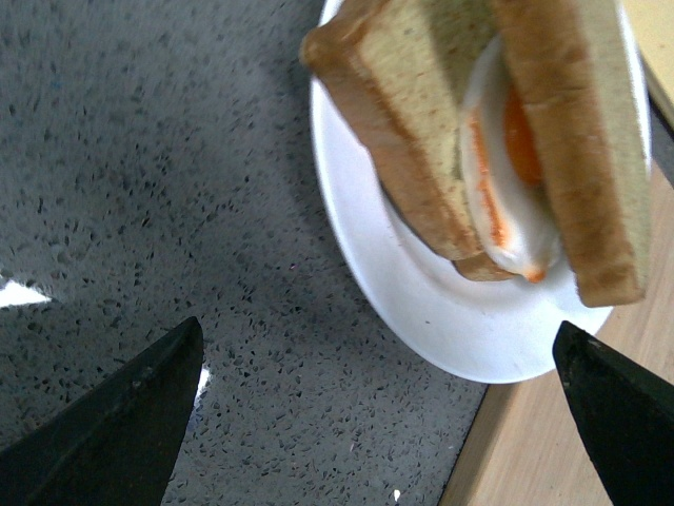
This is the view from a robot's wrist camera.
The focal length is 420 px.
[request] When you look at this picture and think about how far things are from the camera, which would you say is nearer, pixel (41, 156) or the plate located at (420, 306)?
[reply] Pretty sure it's pixel (41, 156).
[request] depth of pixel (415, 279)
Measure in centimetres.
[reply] I'd say 16.1 centimetres.
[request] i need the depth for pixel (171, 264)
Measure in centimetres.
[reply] Depth: 13.5 centimetres.
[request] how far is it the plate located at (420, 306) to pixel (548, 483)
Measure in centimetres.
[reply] Roughly 13.5 centimetres.
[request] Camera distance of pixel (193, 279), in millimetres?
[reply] Its depth is about 139 millimetres.
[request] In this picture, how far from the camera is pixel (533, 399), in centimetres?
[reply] The camera is 20.8 centimetres from pixel (533, 399).
